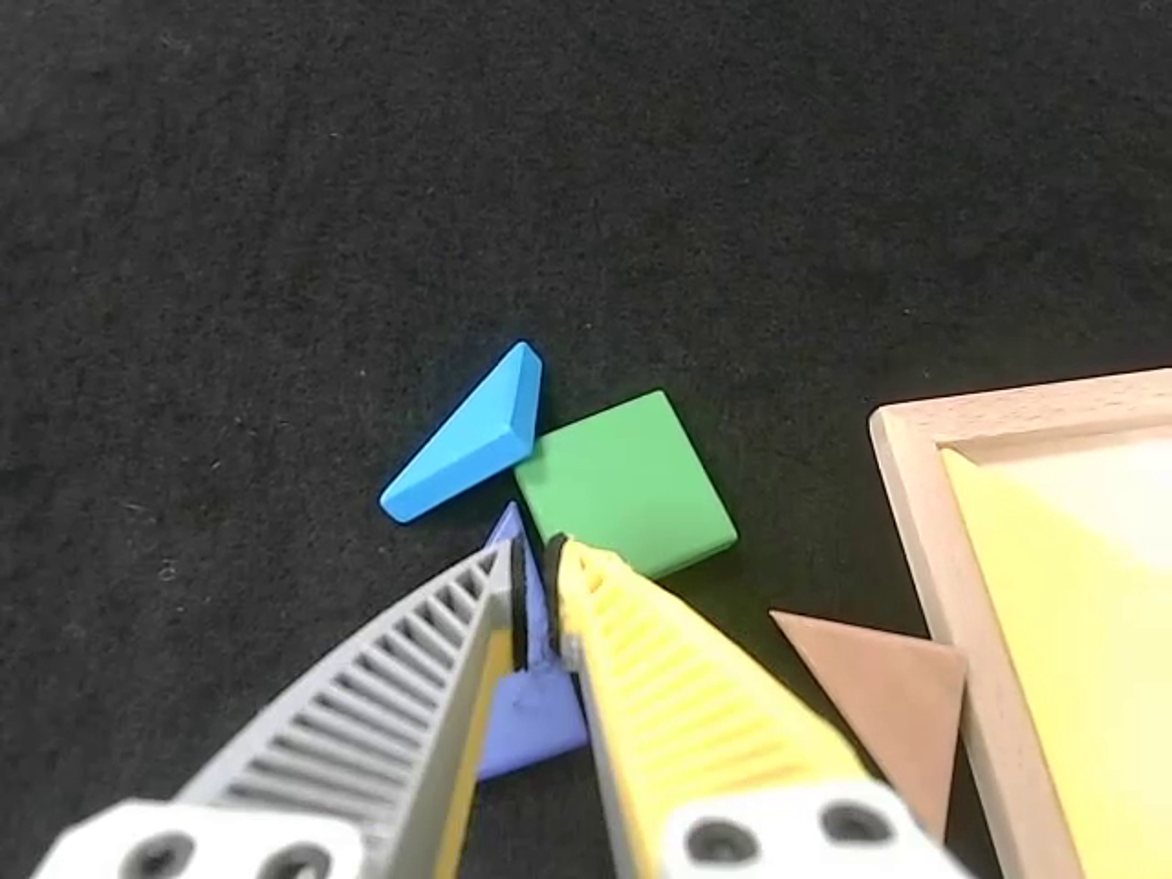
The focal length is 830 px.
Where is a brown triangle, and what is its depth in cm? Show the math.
Pixel: (887, 683)
Edge pixels: (852, 729), (958, 654)
Apparent size = √((958 − 852)² + (729 − 654)²) = 130 px
True size ≈ 2.5 cm
Distance = focal length × true size ÷ apparent size = 830 × 2.5 ÷ 130 = 16.0 cm
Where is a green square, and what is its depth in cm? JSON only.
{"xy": [629, 486], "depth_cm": 16.7}
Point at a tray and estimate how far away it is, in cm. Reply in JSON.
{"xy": [929, 524], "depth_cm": 16.9}
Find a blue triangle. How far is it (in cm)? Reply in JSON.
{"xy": [466, 440], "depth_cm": 16.5}
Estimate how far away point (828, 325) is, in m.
0.19
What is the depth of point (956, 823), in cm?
15.1
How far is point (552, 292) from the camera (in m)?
0.20
